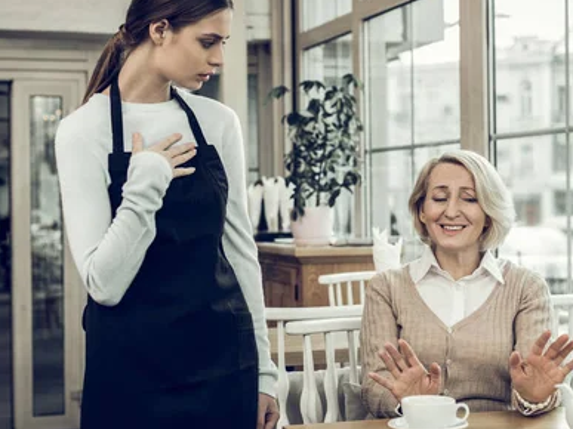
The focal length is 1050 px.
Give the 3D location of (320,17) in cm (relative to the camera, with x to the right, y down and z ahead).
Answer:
(21, -120, 638)

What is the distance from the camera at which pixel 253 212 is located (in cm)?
591

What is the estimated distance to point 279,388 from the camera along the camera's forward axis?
280 cm

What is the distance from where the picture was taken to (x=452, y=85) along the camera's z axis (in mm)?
4790

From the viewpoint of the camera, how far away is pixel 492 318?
244cm

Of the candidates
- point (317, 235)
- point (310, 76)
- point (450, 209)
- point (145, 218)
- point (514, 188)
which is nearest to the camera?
point (145, 218)

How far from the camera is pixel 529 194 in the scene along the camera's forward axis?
29.7 metres

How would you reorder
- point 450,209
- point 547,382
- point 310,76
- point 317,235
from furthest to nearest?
point 310,76 → point 317,235 → point 450,209 → point 547,382

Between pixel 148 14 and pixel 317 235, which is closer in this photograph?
pixel 148 14

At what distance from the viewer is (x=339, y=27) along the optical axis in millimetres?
5994

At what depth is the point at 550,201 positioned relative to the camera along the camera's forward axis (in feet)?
99.3

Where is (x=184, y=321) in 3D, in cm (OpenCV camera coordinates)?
(-17, 18, 174)

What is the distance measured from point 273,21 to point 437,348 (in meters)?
4.54

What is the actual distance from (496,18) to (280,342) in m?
2.18

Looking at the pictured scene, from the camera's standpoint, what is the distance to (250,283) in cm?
188

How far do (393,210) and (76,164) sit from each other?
3911 millimetres

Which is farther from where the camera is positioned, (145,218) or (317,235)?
(317,235)

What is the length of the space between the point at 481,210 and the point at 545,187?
28.6 m

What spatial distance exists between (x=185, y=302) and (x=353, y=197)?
4.29 m

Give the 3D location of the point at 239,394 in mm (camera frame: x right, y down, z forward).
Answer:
(-80, 306, 1804)

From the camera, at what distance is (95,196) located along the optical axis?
173 cm

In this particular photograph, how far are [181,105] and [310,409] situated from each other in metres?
1.18

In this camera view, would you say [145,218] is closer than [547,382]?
Yes
